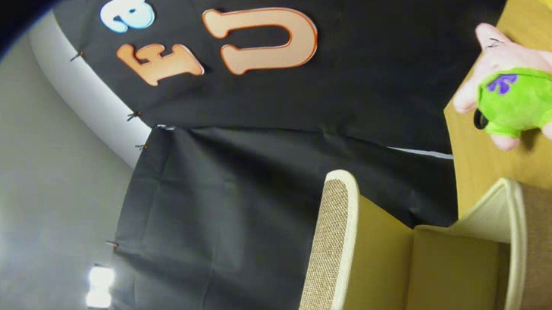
Question: How far back from the lens is point (448, 48)? Roughly is fine.
Answer: 49 centimeters

Question: How far back from the lens is point (279, 57)? Roughly is fine.
Answer: 72 centimeters

Question: What's the depth to point (180, 266)? Roughly is fine.
Answer: 87 centimeters

